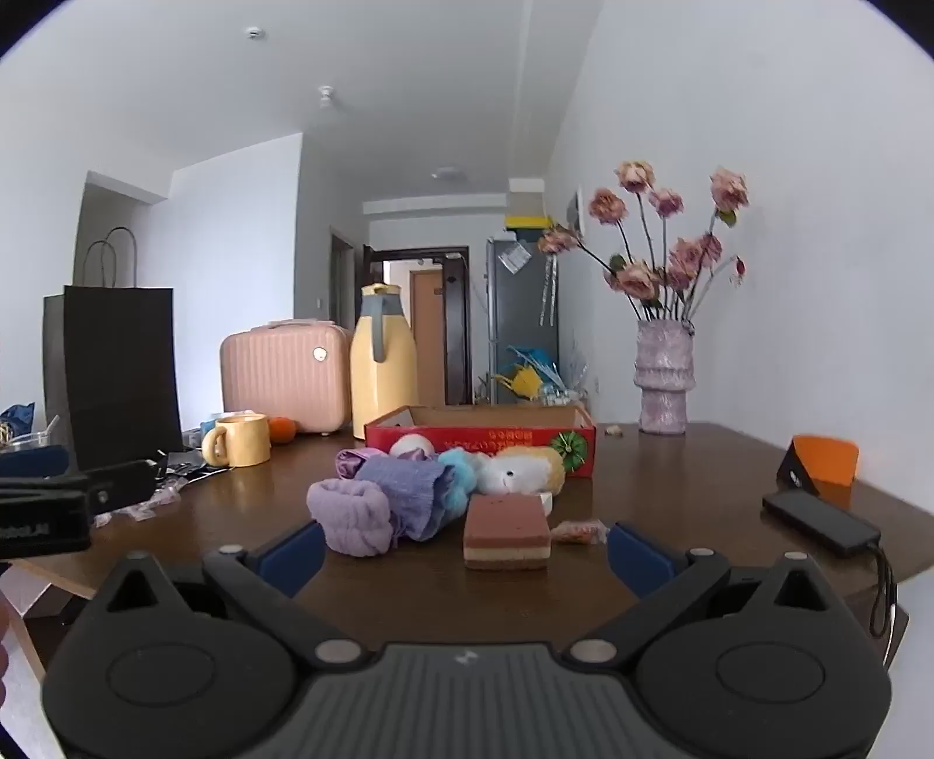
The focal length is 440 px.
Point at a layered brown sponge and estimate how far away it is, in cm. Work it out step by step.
Location: (507, 533)
Opposite edges: (464, 531), (549, 531)
Apparent size = 549 - 464 = 85 px
Physical size ≈ 7.0 cm
Depth = focal length · physical size / apparent size = 440 · 7.0 / 85 = 36.2 cm
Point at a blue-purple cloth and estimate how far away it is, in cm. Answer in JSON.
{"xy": [413, 486], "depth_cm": 40.5}
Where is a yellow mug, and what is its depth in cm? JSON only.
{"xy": [238, 441], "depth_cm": 65.4}
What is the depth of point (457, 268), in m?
5.12
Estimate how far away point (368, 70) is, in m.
2.02
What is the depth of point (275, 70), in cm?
183.4
